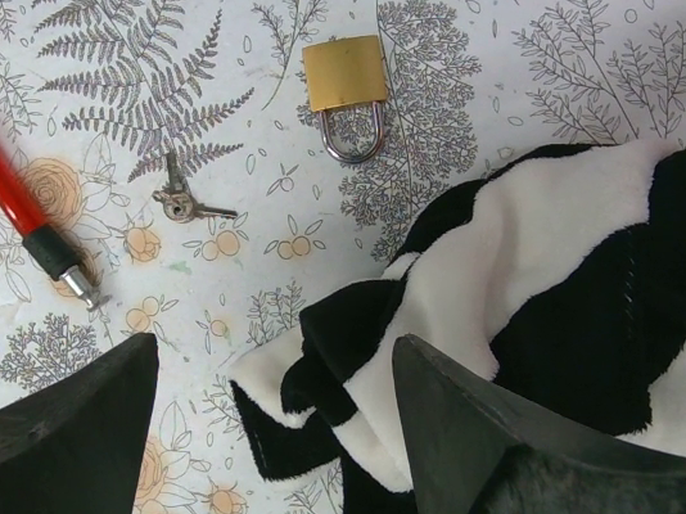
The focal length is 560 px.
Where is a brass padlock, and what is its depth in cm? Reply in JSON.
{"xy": [342, 63], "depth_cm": 26.2}
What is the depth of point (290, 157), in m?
0.277
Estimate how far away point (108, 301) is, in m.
0.286
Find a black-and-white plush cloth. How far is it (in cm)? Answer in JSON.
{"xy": [603, 273], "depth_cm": 18.1}
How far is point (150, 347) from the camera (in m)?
0.149
